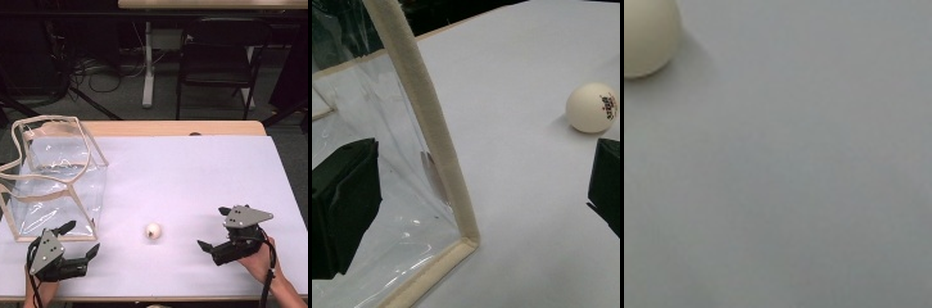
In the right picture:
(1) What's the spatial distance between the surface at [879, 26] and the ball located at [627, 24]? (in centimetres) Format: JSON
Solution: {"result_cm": 11.5}
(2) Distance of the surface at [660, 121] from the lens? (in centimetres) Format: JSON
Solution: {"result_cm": 20.6}
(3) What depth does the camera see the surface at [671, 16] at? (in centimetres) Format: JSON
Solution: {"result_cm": 20.2}
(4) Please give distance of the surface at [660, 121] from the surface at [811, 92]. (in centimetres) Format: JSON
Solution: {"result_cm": 6.0}
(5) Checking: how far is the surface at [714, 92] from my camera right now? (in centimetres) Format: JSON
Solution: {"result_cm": 21.7}
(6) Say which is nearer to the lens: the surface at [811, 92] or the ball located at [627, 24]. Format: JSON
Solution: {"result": "ball located at [627, 24]"}
